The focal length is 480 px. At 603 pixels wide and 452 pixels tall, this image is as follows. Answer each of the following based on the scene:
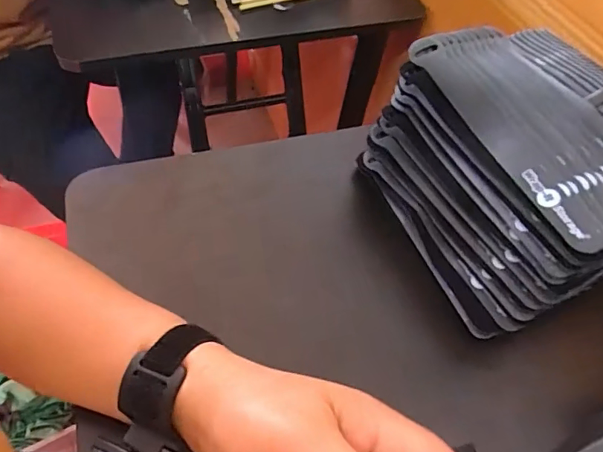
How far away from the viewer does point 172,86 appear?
61.8cm

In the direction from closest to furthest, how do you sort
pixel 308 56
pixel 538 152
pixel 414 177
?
pixel 538 152, pixel 414 177, pixel 308 56

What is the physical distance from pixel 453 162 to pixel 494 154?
1.55 inches

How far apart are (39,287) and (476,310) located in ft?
1.029

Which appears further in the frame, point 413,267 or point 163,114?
point 163,114

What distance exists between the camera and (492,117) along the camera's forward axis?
355 millimetres

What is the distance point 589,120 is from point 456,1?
0.414 m

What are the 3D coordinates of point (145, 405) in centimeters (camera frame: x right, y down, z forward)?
(-8.1, 9.3, 24.1)

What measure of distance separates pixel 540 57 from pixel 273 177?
248 millimetres

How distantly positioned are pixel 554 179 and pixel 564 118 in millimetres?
49

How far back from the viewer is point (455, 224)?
399mm

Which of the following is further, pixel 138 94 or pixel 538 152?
pixel 138 94

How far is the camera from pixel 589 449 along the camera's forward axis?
0.162m

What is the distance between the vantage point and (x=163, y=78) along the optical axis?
59.3 centimetres

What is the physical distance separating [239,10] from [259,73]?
0.907 metres

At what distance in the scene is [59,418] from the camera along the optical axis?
835mm

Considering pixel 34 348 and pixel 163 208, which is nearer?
pixel 34 348

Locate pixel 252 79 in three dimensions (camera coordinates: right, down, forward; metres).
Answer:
(-0.162, -0.469, 1.516)

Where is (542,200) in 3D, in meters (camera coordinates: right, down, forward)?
(0.156, -0.017, 0.323)

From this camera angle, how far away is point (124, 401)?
24.6 cm

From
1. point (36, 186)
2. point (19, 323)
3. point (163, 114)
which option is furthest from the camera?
point (36, 186)

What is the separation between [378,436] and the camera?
20.3 cm

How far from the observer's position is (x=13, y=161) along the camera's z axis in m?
0.776
